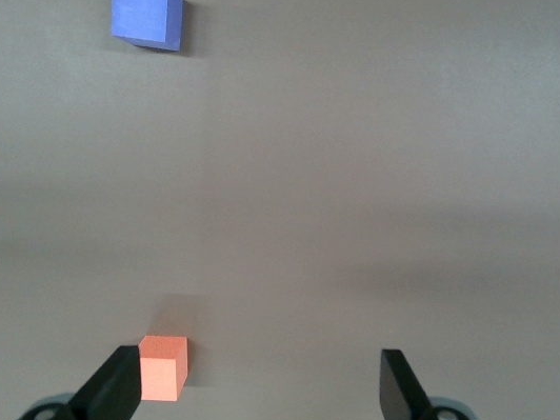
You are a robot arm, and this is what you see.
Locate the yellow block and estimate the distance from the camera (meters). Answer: no yellow block in view
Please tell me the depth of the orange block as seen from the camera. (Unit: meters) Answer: 0.540
